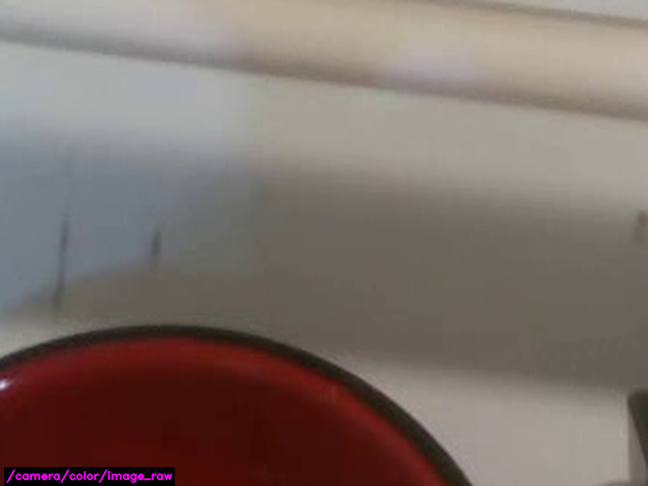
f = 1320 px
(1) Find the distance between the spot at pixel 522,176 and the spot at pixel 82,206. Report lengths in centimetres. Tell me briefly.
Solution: Close to 11.8 centimeters.
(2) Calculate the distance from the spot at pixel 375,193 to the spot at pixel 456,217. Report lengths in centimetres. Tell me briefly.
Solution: Around 2.3 centimeters.
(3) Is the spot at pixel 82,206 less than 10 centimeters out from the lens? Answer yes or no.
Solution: no
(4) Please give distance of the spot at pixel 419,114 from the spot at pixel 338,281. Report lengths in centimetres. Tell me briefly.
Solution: Somewhere around 5.4 centimeters.
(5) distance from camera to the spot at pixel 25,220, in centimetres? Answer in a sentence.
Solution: It's about 36.0 centimeters away.
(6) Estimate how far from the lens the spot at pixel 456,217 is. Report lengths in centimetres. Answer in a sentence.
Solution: I'd say 35.5 centimeters.
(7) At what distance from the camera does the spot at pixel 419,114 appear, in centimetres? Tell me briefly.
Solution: Roughly 36.7 centimeters from the viewpoint.
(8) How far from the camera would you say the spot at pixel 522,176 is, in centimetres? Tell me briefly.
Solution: 35.9 centimeters or so.
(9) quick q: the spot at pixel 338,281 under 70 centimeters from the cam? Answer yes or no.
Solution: yes
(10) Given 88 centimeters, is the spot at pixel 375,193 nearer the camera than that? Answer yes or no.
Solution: yes
